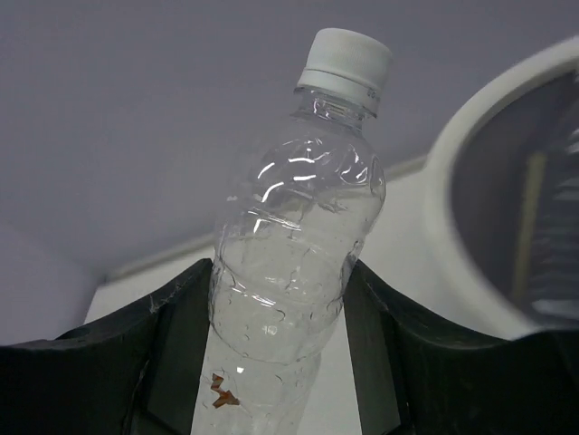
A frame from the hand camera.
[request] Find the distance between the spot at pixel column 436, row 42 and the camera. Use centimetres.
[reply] Approximately 47.6 cm.
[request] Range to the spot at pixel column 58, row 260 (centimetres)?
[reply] 75.1 cm or so.
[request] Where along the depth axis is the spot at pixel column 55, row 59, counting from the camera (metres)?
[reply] That's 0.525 m.
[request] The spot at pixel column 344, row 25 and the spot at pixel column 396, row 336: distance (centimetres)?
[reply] It comes to 48.5 cm.
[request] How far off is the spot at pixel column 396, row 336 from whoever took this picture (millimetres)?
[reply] It's about 73 mm away.
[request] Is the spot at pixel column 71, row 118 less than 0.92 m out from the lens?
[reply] Yes
